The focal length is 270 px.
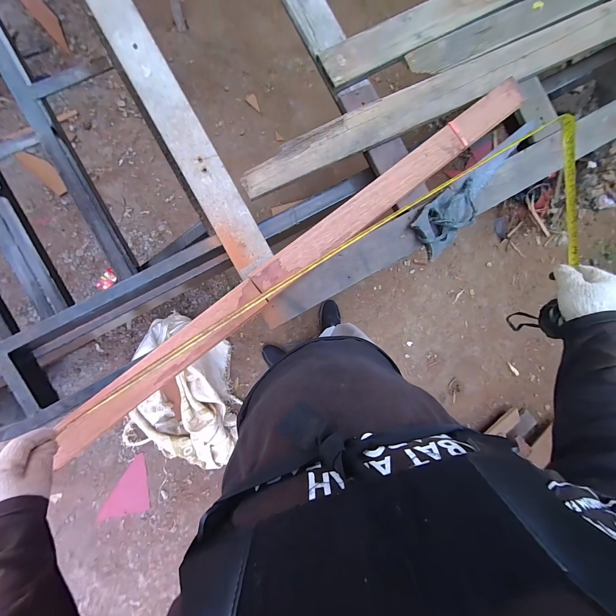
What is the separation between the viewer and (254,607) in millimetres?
139

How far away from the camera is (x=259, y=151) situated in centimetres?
138.9

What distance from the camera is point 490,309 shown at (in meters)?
1.466

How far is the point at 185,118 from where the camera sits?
62.0 centimetres

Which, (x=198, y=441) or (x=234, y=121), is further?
(x=234, y=121)

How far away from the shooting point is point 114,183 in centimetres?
133.2

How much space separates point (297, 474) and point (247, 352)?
1111 millimetres

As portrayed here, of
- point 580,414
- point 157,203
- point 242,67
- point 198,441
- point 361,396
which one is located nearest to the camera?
point 361,396

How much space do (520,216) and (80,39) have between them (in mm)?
2532

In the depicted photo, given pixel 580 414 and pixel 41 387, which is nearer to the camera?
pixel 580 414

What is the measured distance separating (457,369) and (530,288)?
603mm

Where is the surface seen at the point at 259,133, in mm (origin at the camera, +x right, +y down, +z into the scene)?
(-262, -947, 1473)

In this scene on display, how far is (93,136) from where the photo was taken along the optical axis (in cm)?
135.2

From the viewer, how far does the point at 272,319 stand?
62.7 centimetres

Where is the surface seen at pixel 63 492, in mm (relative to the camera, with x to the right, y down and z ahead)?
(-1021, 772, 1139)

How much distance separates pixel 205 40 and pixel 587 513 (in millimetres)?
2178

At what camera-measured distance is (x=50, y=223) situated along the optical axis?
124.5cm

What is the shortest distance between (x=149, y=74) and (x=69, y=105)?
3.960 ft

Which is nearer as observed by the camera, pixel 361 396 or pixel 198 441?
pixel 361 396

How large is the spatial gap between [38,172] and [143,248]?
528mm

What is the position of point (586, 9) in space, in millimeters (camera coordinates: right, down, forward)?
(718, -770, 703)

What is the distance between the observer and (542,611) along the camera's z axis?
0.400 ft

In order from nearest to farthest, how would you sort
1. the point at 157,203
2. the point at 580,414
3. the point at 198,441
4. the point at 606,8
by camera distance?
the point at 580,414 → the point at 606,8 → the point at 198,441 → the point at 157,203
